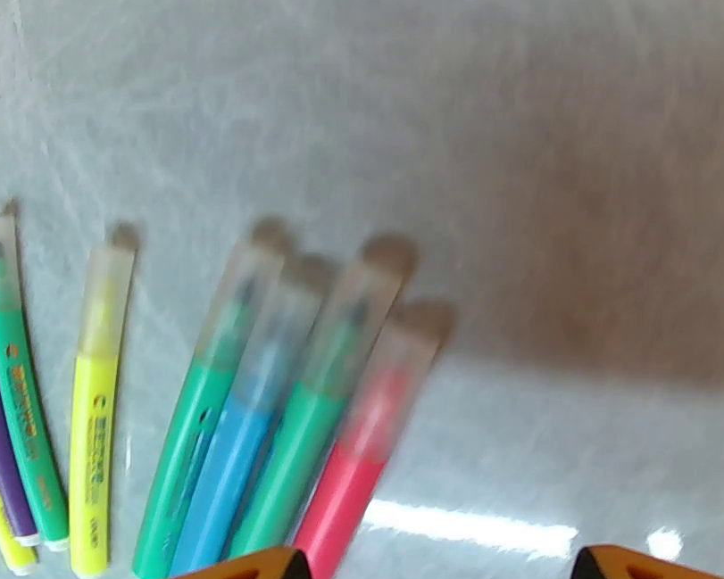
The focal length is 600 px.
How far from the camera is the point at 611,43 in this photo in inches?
5.50

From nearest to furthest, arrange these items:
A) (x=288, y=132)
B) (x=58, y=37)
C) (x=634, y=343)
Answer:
(x=634, y=343), (x=288, y=132), (x=58, y=37)

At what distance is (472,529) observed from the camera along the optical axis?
0.530ft

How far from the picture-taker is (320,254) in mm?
167

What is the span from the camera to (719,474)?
0.459 feet

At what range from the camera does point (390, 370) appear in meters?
0.16

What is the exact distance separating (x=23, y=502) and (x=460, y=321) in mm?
191

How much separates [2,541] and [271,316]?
0.579 ft

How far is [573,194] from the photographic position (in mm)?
147

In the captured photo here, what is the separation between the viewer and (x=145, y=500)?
0.640 feet

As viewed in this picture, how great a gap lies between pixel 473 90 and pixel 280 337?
0.280 feet

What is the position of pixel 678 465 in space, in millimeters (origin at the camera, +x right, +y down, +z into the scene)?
(86, 50, 143)

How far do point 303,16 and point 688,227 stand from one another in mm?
125

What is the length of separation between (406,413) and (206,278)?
72 millimetres

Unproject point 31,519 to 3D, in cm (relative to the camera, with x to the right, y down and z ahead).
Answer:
(-14.0, 9.6, 20.4)

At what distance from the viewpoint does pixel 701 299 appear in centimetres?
13.9

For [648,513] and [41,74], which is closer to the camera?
[648,513]

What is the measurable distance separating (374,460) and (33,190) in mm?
160

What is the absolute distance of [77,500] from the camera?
0.619 feet

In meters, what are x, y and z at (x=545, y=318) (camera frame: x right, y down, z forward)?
(0.047, 0.008, 0.151)

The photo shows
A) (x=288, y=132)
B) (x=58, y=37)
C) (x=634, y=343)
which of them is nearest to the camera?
(x=634, y=343)

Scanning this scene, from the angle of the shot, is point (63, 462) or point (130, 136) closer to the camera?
point (130, 136)

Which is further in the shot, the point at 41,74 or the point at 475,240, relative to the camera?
the point at 41,74
